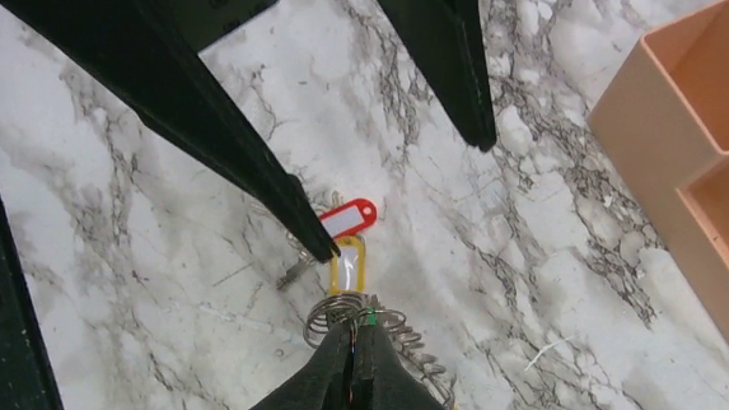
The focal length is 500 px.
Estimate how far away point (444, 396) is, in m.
0.324
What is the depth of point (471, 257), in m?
0.345
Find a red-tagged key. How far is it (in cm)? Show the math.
Position in the image: (345, 220)
Edges: (343, 205), (357, 232)
Apparent span = sqrt((357 - 343)^2 + (232 - 205)^2) = 30 px
True span ≈ 2.2 cm
Distance = focal length * true span / apparent span = 500 * 2.2 / 30 = 36.7 cm
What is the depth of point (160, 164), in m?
0.372
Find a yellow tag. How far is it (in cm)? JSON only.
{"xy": [347, 268], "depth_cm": 34.1}
